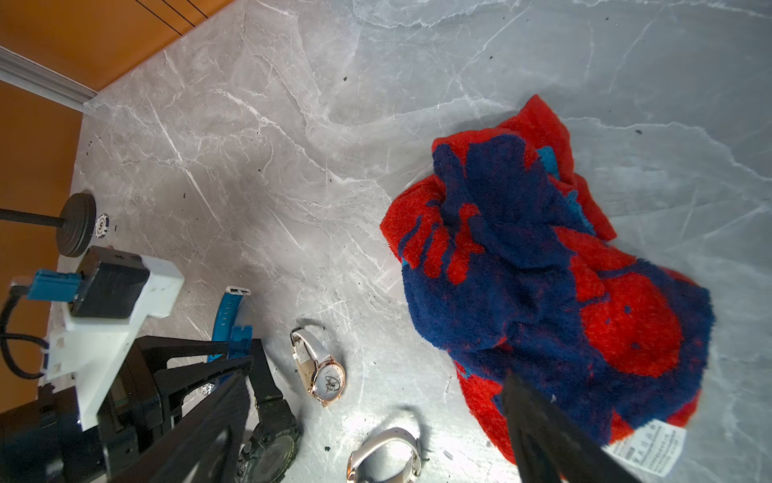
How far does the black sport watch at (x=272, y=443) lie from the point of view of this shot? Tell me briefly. 8.9 in.
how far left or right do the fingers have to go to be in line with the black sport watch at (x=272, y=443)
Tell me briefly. Around 3.5 in left.
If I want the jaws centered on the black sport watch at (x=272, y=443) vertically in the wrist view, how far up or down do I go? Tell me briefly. 6.2 in down.
